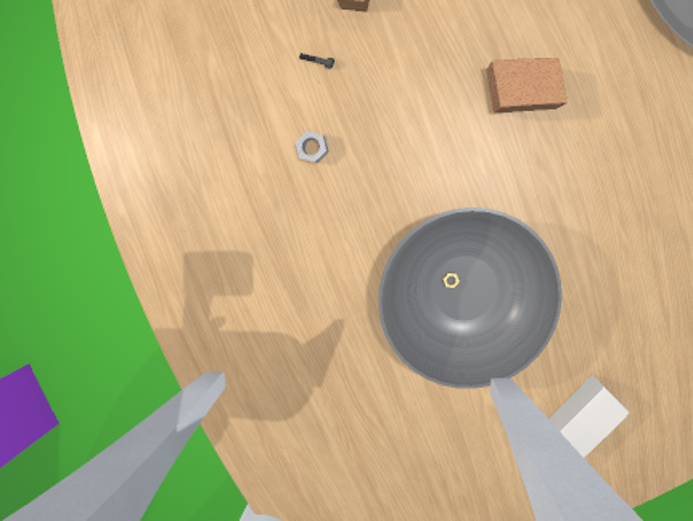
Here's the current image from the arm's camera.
Is it the case that the box near [526, 84] is closer to the camera than the bowl near [483, 303]? True or false? Answer: true
Depth of the nut near [303, 143] from the viewer? Answer: 0.384 m
Checking: how far is the bolt near [327, 61] from my camera right now? Answer: 0.371 m
